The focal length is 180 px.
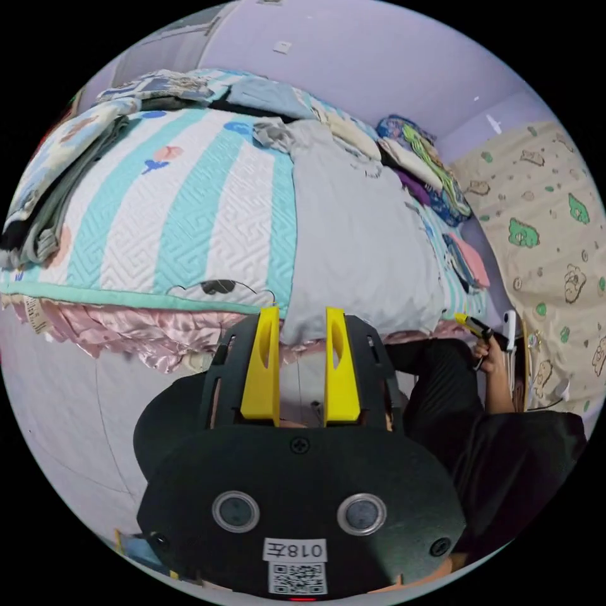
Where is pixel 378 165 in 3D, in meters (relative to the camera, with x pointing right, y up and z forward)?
(0.349, 0.677, 0.641)

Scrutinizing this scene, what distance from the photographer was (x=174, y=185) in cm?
18.9

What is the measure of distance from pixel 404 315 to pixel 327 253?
10.92 inches

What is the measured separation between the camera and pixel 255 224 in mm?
247

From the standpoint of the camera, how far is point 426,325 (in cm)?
51.7

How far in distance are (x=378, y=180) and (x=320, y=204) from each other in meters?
0.45

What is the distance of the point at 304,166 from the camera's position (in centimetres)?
36.2

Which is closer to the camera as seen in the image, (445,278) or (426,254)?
(426,254)

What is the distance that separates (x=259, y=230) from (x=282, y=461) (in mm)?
272

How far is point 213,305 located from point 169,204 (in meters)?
0.16

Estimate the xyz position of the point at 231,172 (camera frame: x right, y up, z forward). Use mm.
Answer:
(-133, 244, 250)

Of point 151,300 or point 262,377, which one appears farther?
point 151,300

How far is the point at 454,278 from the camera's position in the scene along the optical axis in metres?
0.73

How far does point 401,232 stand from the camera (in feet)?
1.60

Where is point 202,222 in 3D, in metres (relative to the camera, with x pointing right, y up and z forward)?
(-0.144, 0.119, 0.207)

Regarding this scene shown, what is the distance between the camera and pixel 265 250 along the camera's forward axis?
9.86 inches

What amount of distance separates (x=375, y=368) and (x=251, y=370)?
0.06 metres

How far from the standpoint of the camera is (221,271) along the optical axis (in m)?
0.22

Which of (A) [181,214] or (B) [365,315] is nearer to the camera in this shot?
(A) [181,214]

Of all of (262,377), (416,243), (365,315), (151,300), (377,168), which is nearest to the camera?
(262,377)

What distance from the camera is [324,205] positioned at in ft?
1.14

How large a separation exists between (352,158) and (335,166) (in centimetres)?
20.6

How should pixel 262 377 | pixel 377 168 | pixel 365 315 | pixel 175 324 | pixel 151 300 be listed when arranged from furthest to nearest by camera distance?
pixel 377 168 → pixel 365 315 → pixel 175 324 → pixel 151 300 → pixel 262 377
